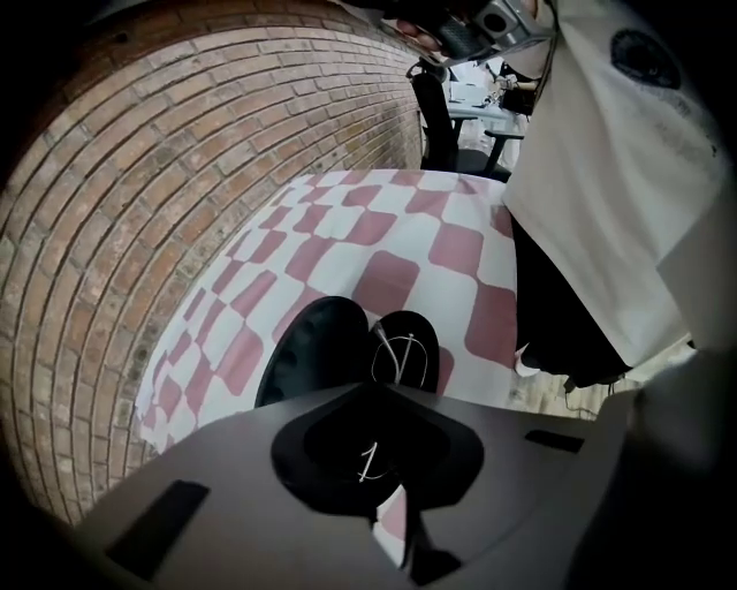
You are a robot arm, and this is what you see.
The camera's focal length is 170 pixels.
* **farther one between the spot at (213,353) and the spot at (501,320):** spot at (213,353)
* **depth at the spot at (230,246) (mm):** 370
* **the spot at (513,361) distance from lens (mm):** 136
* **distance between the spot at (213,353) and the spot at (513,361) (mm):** 395
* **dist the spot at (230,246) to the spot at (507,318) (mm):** 567
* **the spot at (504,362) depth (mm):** 138
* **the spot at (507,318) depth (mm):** 156
